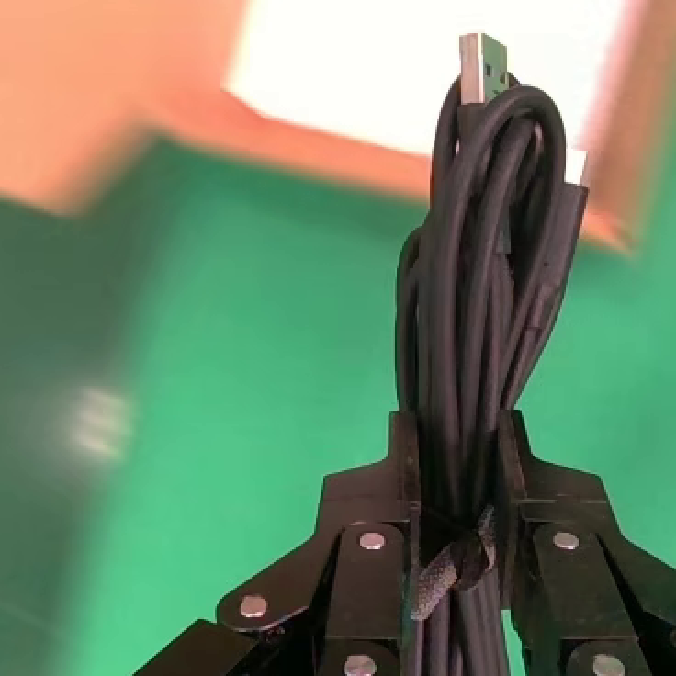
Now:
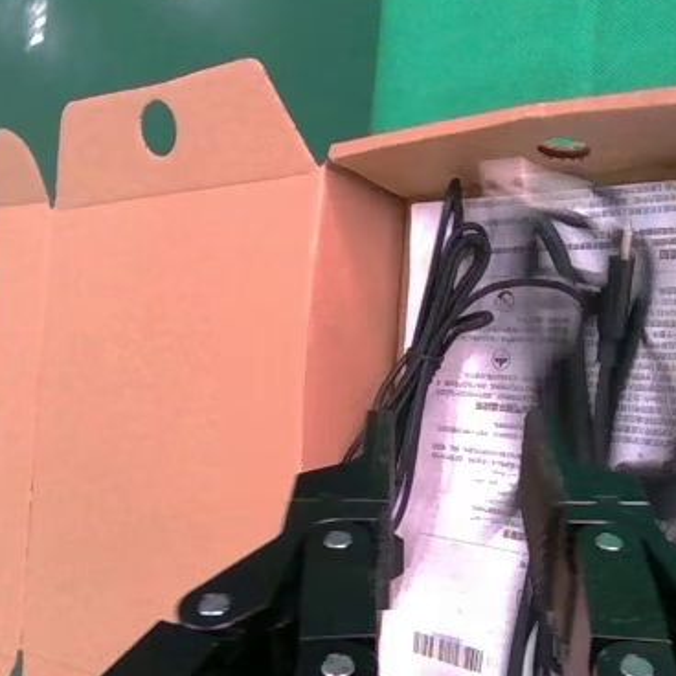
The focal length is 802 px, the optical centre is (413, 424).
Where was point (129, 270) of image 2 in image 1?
out of view
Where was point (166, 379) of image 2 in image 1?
out of view
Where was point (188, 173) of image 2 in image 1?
out of view
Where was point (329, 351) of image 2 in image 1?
out of view
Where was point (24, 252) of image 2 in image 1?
out of view
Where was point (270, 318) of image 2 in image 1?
out of view
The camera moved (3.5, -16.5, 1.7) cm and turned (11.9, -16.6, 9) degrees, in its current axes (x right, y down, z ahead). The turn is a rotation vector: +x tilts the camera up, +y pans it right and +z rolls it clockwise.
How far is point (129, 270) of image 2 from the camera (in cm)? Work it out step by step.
In image 1: out of view, so can't triangulate
Depth by eye ≈ 36.2 cm
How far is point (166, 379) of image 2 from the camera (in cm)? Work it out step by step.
In image 1: out of view, so can't triangulate
Depth by eye ≈ 34.8 cm
